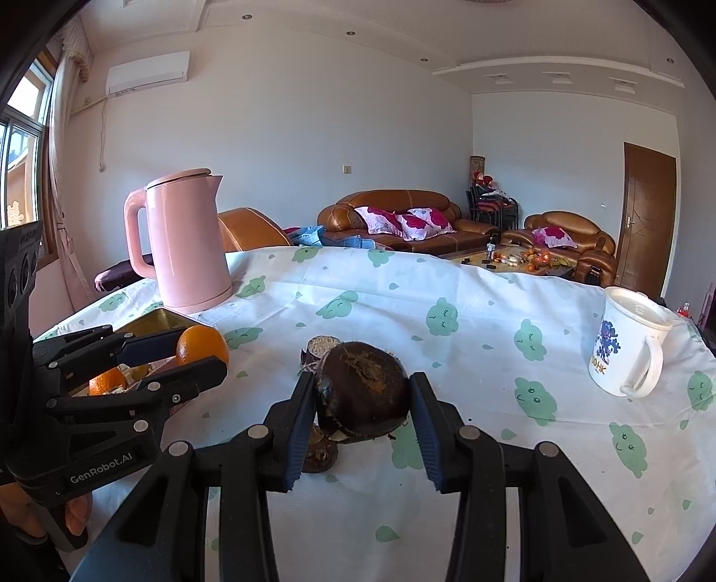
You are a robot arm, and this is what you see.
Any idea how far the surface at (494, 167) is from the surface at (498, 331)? Approximately 4.49 m.
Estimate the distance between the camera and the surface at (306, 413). About 0.09 m.
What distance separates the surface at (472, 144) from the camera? The camera is 3.79 m from the surface at (472, 144).
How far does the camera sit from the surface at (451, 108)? Around 3.27 m.
